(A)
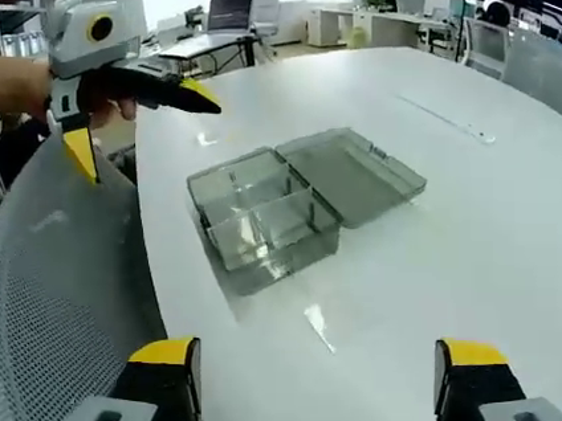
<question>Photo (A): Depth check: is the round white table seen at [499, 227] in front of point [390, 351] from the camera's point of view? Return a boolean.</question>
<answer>false</answer>
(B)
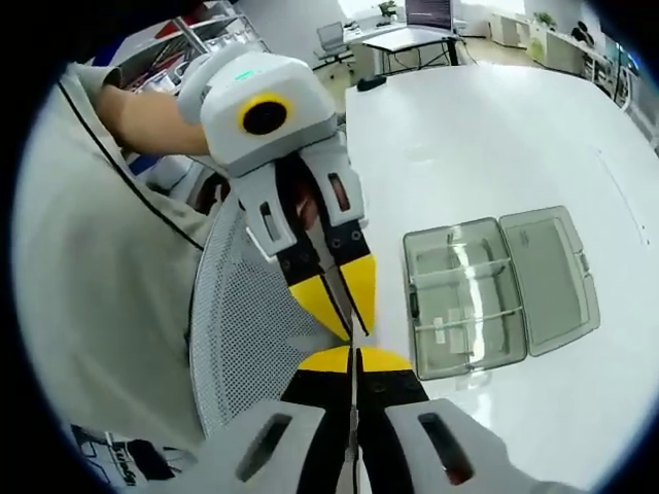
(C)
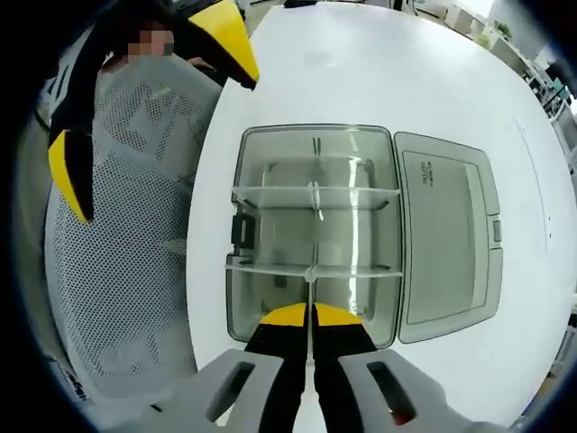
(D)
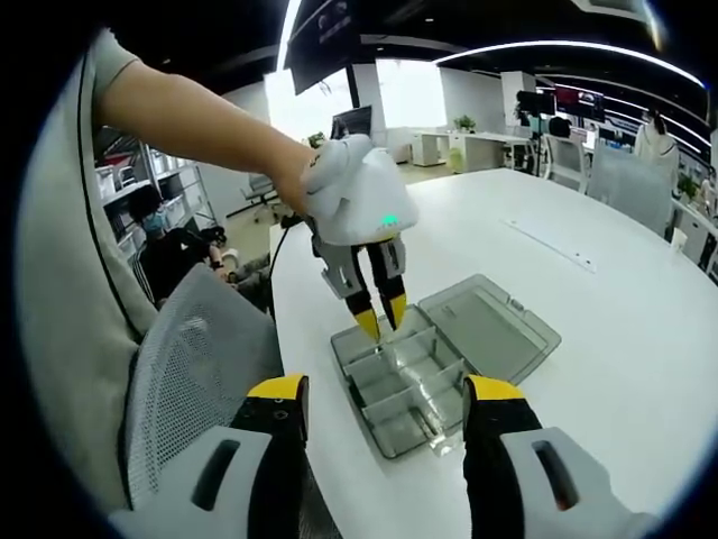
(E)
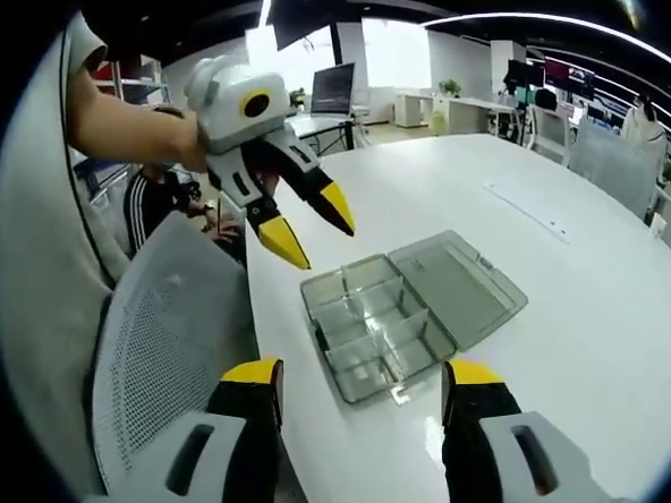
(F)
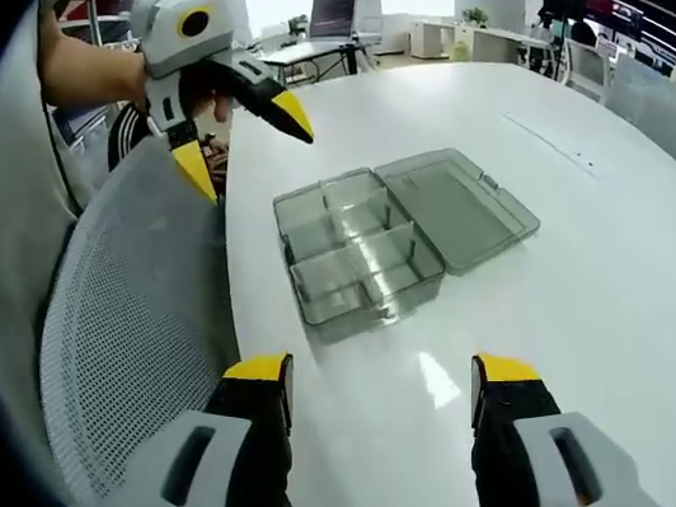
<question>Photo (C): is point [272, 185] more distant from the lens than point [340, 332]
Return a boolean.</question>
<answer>true</answer>
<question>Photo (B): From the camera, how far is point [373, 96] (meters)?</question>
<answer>Somewhere near 0.502m.</answer>
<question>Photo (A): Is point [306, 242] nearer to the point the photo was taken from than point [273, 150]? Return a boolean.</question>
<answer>true</answer>
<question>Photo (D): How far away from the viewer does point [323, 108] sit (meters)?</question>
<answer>That's 3.336m.</answer>
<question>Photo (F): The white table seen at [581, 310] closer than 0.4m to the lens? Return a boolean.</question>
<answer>true</answer>
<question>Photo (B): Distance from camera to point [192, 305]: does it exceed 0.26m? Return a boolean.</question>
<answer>false</answer>
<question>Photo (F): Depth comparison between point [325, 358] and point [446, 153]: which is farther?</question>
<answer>Farther: point [446, 153]</answer>
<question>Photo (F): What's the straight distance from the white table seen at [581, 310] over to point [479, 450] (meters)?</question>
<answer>approx 0.230m</answer>
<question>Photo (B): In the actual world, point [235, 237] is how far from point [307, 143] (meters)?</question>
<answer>Roughly 0.173m.</answer>
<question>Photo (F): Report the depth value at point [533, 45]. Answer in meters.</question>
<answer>The camera is 2.015m from point [533, 45].</answer>
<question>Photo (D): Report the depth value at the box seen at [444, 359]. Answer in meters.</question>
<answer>Somewhere near 0.262m.</answer>
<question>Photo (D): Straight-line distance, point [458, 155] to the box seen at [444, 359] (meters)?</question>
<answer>Somewhere around 4.183m.</answer>
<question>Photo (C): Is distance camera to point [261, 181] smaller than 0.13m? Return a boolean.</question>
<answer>false</answer>
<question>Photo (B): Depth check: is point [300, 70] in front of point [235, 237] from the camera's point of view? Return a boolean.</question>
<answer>true</answer>
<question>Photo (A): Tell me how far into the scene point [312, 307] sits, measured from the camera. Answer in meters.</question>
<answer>0.240m, roughly.</answer>
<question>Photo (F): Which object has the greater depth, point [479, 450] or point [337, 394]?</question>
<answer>Point [337, 394] is more distant.</answer>
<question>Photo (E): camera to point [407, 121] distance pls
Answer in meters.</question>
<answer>Maybe 4.134m.</answer>
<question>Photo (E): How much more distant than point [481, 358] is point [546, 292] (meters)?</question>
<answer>That's about 0.036m.</answer>
